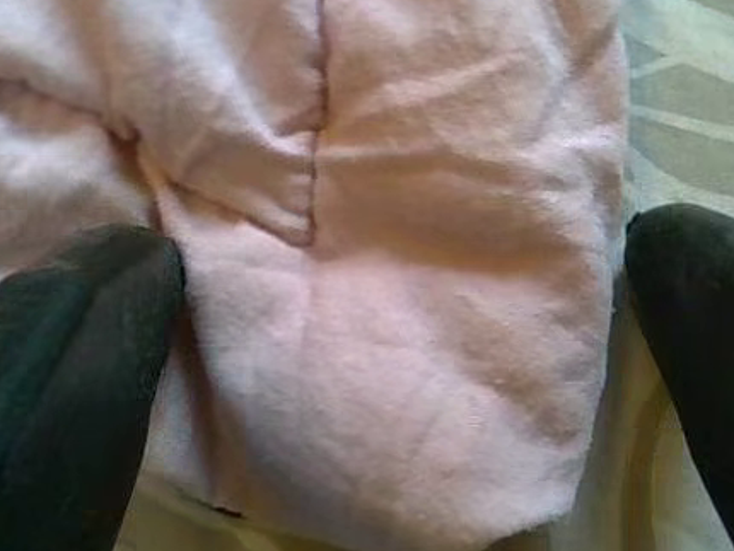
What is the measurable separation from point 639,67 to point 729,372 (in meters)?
0.055

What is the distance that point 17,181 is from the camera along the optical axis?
3.83 inches

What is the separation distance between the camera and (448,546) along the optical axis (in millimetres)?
79

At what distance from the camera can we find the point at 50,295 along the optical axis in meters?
0.070

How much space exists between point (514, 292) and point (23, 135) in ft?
0.233

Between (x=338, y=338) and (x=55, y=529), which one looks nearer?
(x=55, y=529)

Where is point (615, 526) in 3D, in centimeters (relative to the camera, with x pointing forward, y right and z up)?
(9.3, 3.5, -3.6)

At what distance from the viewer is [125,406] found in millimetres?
80

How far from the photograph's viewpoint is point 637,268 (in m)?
0.095

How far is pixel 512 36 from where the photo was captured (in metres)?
0.086

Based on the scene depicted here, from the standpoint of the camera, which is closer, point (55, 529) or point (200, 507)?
point (55, 529)

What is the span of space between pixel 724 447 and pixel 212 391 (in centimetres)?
6.5

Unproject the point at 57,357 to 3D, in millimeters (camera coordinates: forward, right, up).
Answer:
(64, -28, -8)

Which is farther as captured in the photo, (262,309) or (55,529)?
(262,309)

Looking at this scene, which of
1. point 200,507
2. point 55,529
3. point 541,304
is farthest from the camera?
point 200,507

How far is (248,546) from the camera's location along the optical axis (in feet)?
0.353

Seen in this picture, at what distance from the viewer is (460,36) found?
0.283 feet

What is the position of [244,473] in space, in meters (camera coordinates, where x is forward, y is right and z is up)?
(0.091, -0.017, -0.027)

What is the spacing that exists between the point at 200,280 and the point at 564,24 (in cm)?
5.9

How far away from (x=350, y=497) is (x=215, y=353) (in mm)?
27

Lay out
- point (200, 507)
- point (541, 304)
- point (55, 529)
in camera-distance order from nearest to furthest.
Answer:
point (55, 529)
point (541, 304)
point (200, 507)

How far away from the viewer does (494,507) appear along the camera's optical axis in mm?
79

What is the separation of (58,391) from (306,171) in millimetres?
44
